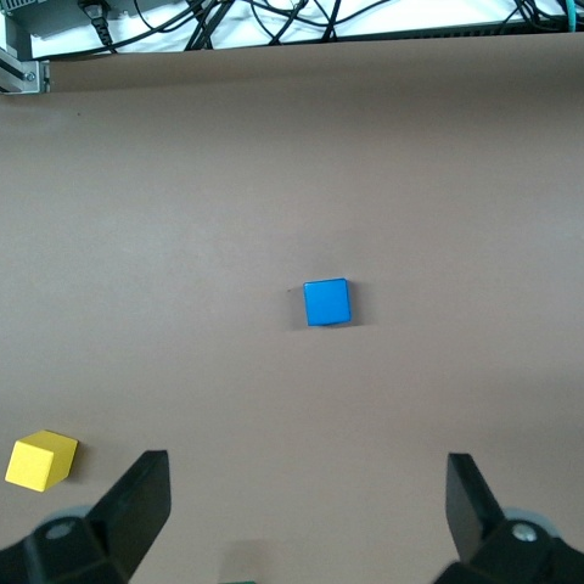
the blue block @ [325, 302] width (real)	5.4 cm
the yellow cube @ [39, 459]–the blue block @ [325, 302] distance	38.6 cm
